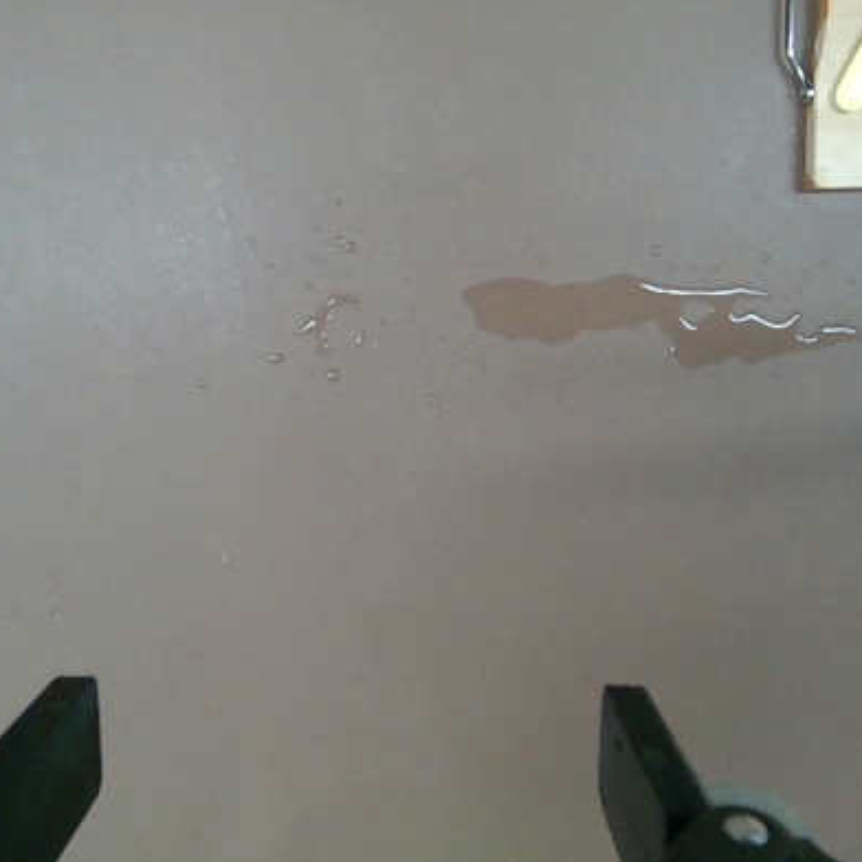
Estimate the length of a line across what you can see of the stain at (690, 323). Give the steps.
Actual size ~ 28.2 cm
Edges: (464, 300), (847, 340)
Size in the image = sqrt((847 - 464)**2 + (340 - 300)**2) = 385 px
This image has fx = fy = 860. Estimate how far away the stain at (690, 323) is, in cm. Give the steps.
Depth = focal length * actual size / size in the image = 860 * 28.2 / 385 = 63.0 cm
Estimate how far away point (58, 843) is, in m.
0.133
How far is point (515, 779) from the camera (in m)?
0.673
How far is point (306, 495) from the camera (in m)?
0.637
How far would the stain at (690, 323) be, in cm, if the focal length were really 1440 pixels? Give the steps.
Depth = focal length * actual size / size in the image = 1440 * 28.2 / 385 = 105.5 cm
